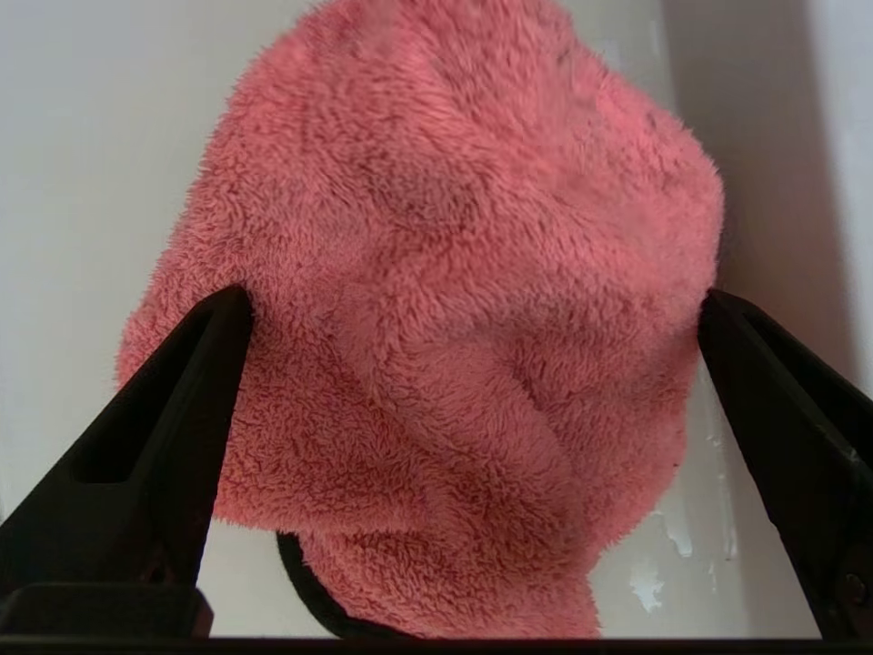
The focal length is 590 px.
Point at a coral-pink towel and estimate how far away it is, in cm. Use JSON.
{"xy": [455, 198], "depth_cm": 9.4}
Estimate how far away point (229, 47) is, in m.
0.179
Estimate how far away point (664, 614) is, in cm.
18.1
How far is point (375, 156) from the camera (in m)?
0.095
